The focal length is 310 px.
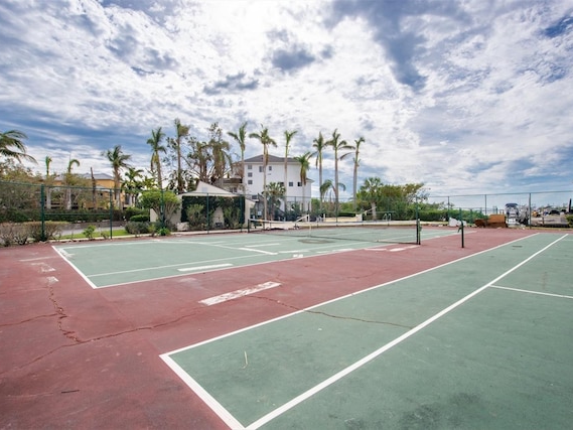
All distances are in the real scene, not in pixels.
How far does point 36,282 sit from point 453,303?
9.85 m

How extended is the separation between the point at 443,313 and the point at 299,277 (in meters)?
3.83

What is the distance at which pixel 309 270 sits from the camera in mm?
9343

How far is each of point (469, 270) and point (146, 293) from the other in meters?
9.01

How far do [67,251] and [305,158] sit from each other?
37854 millimetres

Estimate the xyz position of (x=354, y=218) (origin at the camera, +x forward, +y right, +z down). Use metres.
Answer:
(38.20, 8.52, 0.37)

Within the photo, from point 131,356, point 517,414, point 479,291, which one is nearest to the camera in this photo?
point 517,414

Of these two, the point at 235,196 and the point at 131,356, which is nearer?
the point at 131,356

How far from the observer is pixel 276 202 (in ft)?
118

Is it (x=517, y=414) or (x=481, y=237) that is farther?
(x=481, y=237)

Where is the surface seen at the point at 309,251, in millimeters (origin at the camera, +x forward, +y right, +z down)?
(13623, 1031, 1605)

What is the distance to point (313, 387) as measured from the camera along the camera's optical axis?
3.14 metres

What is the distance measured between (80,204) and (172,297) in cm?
4574

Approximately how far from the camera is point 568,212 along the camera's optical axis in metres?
36.2

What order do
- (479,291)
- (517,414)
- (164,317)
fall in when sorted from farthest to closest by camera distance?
(479,291), (164,317), (517,414)

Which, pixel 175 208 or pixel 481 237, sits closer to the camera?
pixel 481 237

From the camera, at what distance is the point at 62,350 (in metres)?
4.09

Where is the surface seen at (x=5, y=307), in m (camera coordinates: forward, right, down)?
(5.91, -5.39, 1.78)

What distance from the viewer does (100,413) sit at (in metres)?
2.79

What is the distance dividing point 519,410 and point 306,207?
152ft

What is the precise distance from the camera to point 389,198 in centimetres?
3851

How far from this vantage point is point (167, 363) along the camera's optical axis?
3716 millimetres

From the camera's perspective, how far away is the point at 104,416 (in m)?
2.75
